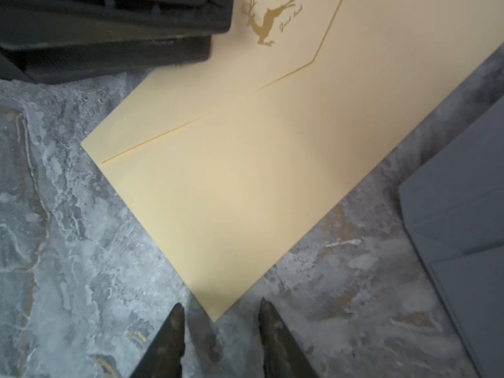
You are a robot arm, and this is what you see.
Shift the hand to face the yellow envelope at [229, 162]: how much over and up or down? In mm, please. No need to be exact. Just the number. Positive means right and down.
[+1, -52]
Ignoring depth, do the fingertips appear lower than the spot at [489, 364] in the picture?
no
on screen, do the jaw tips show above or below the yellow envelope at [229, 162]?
below
